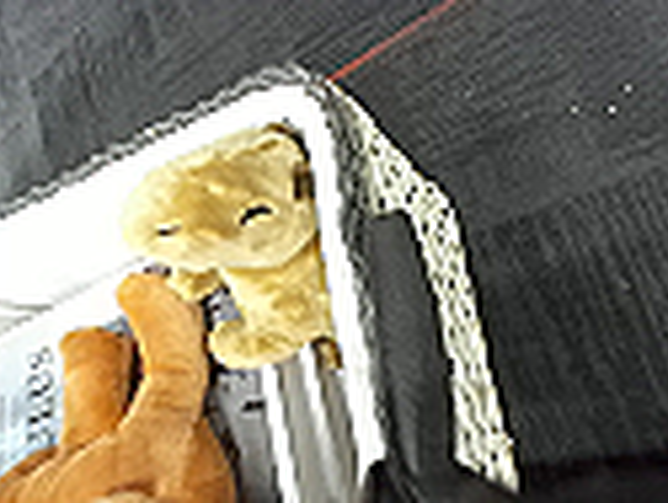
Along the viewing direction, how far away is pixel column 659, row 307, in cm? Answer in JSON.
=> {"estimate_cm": 41.4}
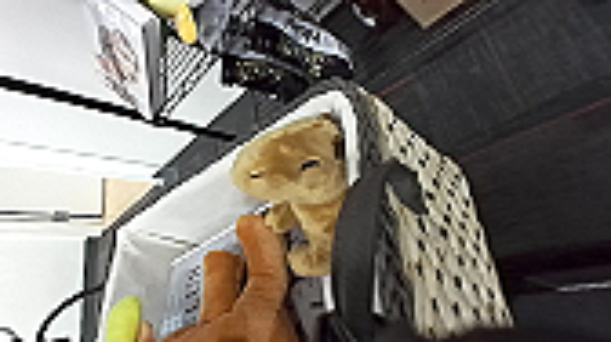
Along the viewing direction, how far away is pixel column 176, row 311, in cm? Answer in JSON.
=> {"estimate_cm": 35.5}
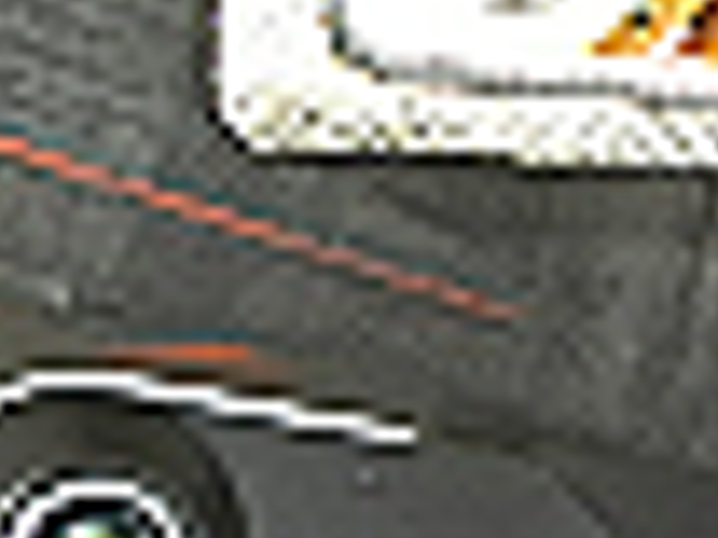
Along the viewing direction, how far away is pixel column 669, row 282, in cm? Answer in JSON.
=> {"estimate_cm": 75.6}
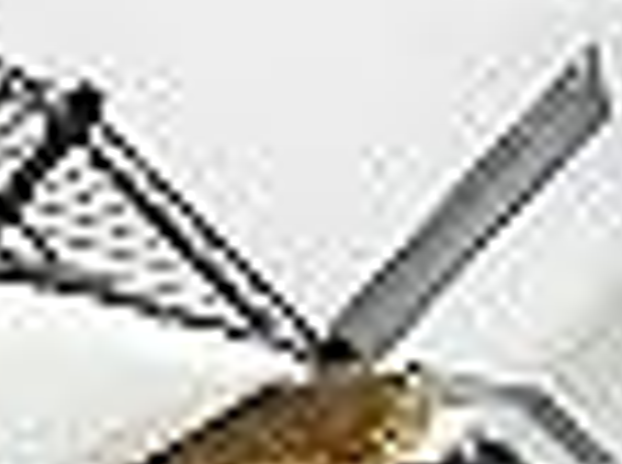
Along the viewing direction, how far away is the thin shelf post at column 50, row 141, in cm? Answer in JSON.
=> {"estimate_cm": 85.6}
